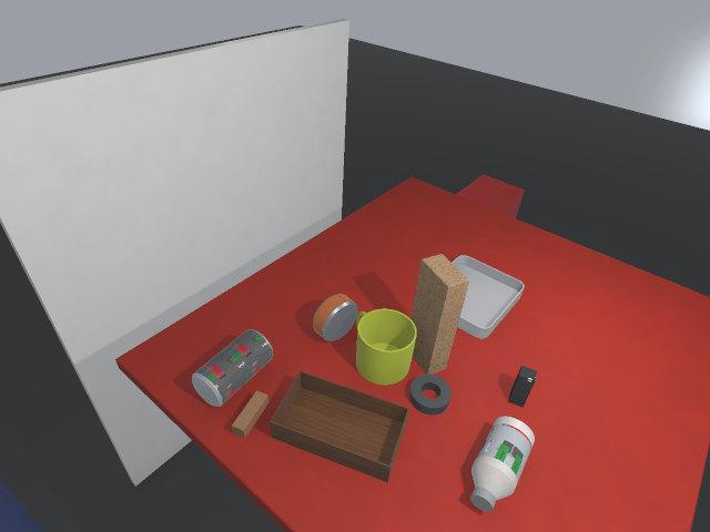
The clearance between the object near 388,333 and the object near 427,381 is 20 millimeters.
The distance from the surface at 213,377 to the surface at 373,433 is 256 millimeters.
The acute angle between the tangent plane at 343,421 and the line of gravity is 90°.
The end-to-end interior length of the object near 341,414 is 178 millimeters.
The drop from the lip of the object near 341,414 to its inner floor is 39 millimeters.
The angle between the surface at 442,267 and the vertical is 90°.
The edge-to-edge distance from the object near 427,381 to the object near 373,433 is 32 millimeters.
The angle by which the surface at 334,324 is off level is 89°.
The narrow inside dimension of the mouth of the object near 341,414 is 95 millimeters.
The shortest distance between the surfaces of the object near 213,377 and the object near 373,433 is 62 millimeters.
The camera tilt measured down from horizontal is 39°.
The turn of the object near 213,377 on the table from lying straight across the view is 56°.
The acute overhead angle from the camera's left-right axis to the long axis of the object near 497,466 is 56°.
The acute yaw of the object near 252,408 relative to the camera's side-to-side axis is 67°.
